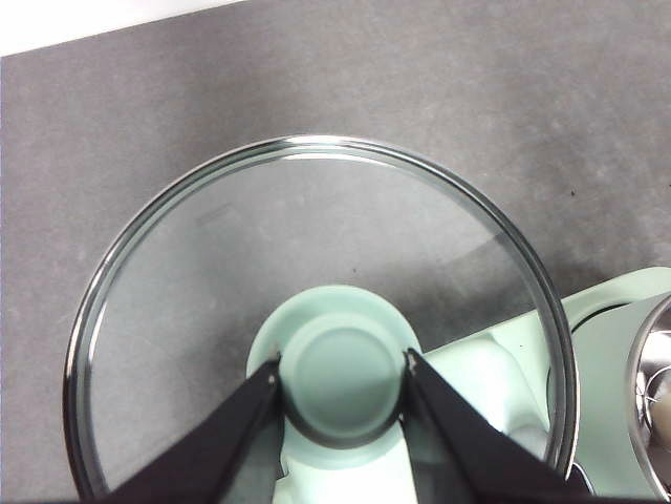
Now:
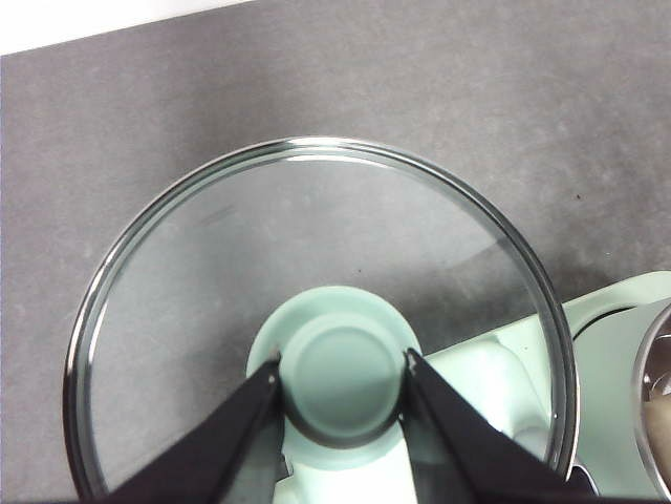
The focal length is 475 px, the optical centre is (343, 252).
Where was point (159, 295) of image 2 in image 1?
[153, 297]
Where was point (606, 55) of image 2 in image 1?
[599, 51]
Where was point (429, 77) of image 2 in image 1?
[422, 75]
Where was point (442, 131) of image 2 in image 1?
[436, 129]
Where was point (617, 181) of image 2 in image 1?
[611, 177]
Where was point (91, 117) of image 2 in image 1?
[83, 119]
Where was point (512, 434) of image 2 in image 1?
[508, 432]
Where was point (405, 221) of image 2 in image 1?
[399, 219]
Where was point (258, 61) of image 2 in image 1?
[250, 61]
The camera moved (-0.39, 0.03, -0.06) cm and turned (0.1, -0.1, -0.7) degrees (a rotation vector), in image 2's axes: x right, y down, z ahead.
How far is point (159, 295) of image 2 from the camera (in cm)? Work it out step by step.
In image 1: (153, 297)
Lens distortion: small
Without the rotation = (153, 297) rotated by (-0.1, 0.1, 0.7) degrees = (153, 295)
Shift in x = 153 - 159 = -6 px, too small to triangulate
Depth by eye ≈ 38.6 cm
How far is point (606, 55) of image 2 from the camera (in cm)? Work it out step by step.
In image 1: (599, 51)
Lens distortion: small
Without the rotation = (599, 51) rotated by (-0.1, 0.1, 0.7) degrees = (602, 55)
Shift in x = 602 - 606 = -4 px, too small to triangulate
Depth by eye ≈ 50.0 cm
